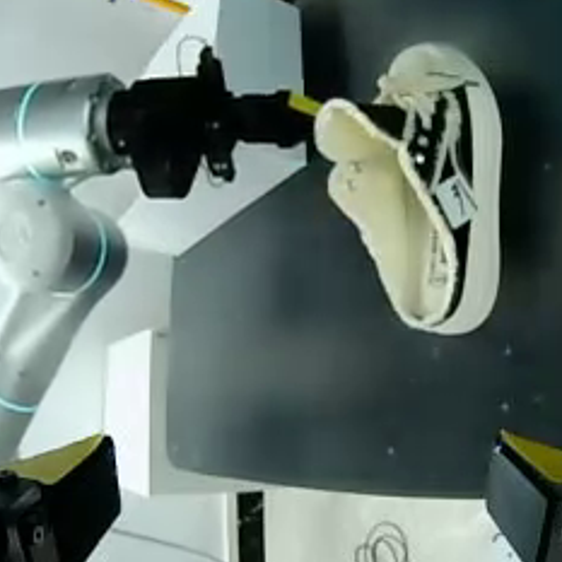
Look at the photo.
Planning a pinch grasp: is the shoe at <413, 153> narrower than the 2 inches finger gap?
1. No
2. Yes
1
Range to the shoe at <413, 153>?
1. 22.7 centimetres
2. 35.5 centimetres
2
